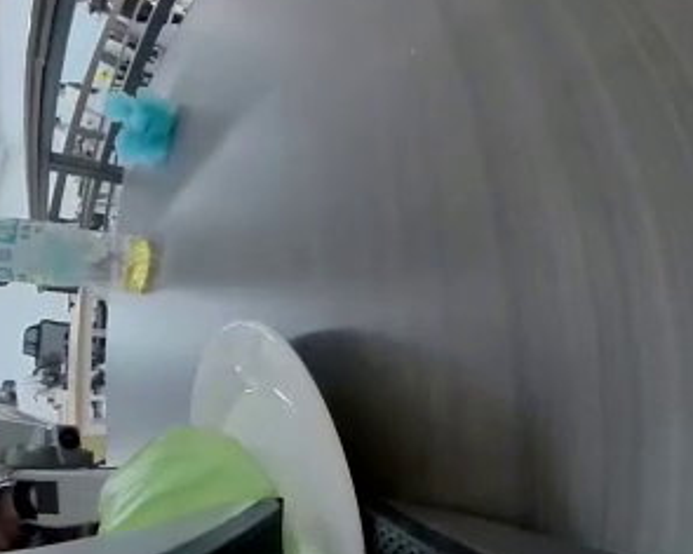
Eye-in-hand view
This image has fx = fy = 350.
Input: Out of the point at (485, 336) and the point at (151, 428), which is closer in?
a: the point at (485, 336) b: the point at (151, 428)
Output: a
Input: Camera-to-point at (191, 242) range?
a: 5.1cm b: 11.0cm c: 23.7cm
Output: c
Input: Depth to the point at (379, 212), please.
a: 6.6cm b: 11.4cm c: 19.6cm
Output: b
Input: The point at (379, 212) is how far from the point at (494, 219)?
a: 5.6cm b: 3.9cm
Output: b
Input: please estimate depth for the point at (475, 142)
a: 79.8cm b: 19.0cm c: 38.9cm d: 9.2cm
Output: d
Input: 20cm — is the point at (409, 414) closer than that to the camera?
a: Yes b: No
Output: a
Input: Estimate the camera's range to the point at (494, 219).
a: 8.5cm b: 4.8cm
Output: a
Input: Length of the straight line joining the point at (191, 242) and the point at (151, 428)?
a: 4.9cm b: 2.6cm c: 9.2cm d: 17.4cm
Output: d
